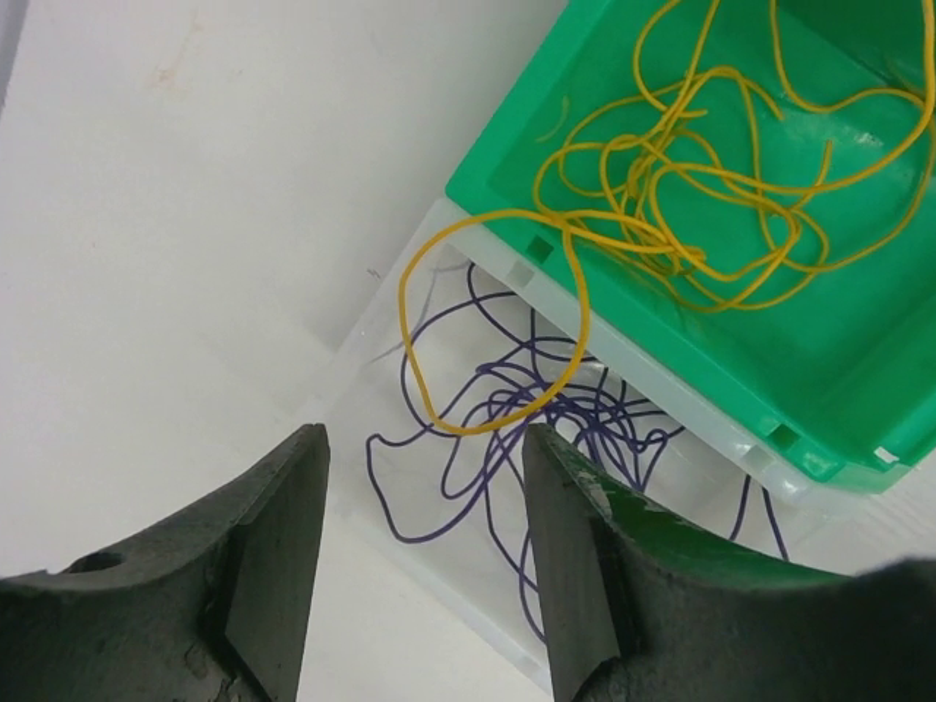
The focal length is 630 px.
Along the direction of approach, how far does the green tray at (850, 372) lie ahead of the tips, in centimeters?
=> 6.2 cm along the approach axis.
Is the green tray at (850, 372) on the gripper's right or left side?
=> right
